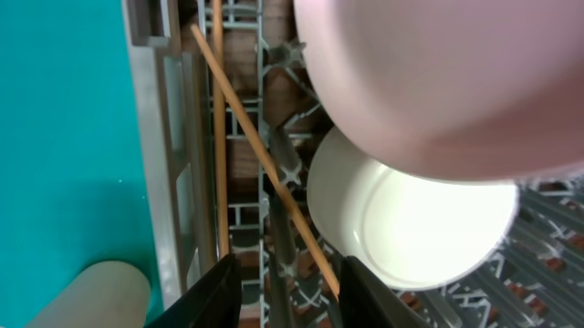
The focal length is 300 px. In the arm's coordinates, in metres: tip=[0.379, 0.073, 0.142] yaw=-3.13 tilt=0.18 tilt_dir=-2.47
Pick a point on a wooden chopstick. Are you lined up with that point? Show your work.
Wooden chopstick: at (248, 128)
Spot straight below the gripper: (267, 169)
Error right in the picture ≈ -0.011 m
Error up in the picture ≈ 0.027 m
Picture right, in the arm's axes = (cos(yaw), sin(yaw)) = (cos(-3.13), sin(-3.13)) = (-1.000, -0.012)
Picture up, in the arm's axes = (-sin(yaw), cos(yaw)) = (0.012, -1.000)
Move = error right × picture right + error up × picture up = -0.011 × (-1.000, -0.012) + 0.027 × (0.012, -1.000) = (0.011, -0.027) m
New position = tip + move = (0.379, 0.073) + (0.011, -0.027) = (0.390, 0.046) m
Distance to move = √(0.011² + (-0.027)²) = 0.029 m
Lined up (within 0.02 m)? 0.029 ≥ 0.02, so no
